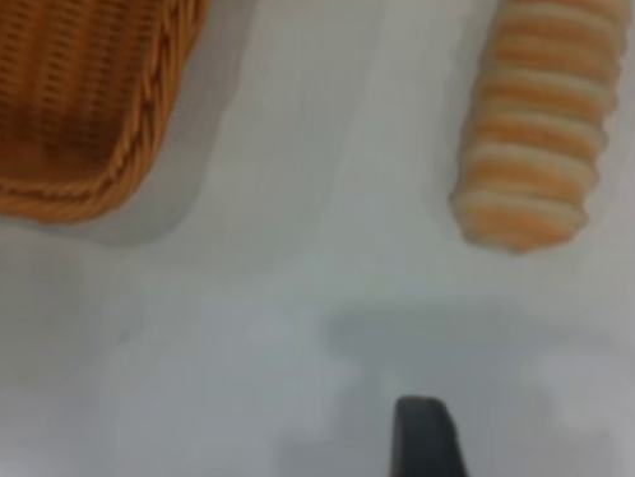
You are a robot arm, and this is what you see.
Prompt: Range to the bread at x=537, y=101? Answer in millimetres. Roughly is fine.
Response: Roughly 351 millimeters.

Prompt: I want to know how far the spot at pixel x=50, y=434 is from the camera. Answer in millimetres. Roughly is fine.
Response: Close to 367 millimeters.

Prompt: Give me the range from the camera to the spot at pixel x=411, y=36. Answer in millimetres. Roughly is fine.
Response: It's roughly 396 millimeters from the lens.

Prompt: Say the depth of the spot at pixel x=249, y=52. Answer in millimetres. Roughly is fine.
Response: The spot at pixel x=249, y=52 sits about 393 millimeters away.

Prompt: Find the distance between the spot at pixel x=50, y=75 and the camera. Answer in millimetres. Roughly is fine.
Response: Its depth is about 378 millimeters.

